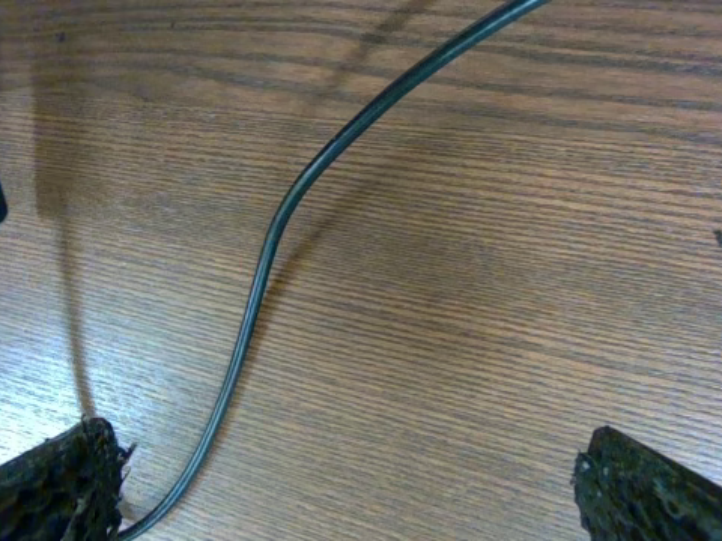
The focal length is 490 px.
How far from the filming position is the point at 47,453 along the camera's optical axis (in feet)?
0.25

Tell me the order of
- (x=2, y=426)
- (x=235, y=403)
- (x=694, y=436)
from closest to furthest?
(x=694, y=436)
(x=235, y=403)
(x=2, y=426)

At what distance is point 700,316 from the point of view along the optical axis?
139mm

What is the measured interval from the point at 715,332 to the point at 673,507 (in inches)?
3.51

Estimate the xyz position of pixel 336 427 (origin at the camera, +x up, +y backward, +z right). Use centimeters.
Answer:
(-5.3, -16.5, -0.8)

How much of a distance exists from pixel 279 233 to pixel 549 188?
0.294ft

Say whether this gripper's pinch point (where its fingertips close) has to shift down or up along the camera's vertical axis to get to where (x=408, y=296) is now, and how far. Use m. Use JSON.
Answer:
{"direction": "up", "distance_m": 0.026}

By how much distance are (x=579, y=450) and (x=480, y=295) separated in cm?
5.4

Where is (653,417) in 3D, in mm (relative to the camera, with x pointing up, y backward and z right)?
(-42, -141, 85)

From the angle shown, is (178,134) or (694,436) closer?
(694,436)

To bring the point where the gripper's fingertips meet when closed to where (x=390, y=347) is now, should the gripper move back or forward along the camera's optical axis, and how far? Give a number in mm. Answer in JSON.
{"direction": "forward", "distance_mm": 66}

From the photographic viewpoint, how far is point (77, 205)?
19.4 centimetres

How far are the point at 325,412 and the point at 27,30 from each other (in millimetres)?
202

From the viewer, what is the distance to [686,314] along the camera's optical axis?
140 mm

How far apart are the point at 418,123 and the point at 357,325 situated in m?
0.07

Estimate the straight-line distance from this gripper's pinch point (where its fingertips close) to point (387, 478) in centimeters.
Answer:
7.4

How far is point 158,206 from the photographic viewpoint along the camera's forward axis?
0.18m

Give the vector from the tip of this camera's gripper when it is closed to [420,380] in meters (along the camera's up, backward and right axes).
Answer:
(-0.001, -0.063, 0.020)

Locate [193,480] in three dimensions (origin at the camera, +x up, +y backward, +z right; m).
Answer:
(-0.077, -0.177, -0.061)

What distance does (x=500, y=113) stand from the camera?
6.08 inches

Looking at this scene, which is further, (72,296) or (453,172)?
(72,296)

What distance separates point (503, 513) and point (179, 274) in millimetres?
137

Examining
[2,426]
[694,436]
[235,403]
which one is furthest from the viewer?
[2,426]

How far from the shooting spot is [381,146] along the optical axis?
0.16 meters

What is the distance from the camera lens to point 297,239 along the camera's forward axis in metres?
0.17

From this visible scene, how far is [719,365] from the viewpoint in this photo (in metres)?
0.14

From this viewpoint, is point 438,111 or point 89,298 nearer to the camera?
point 438,111
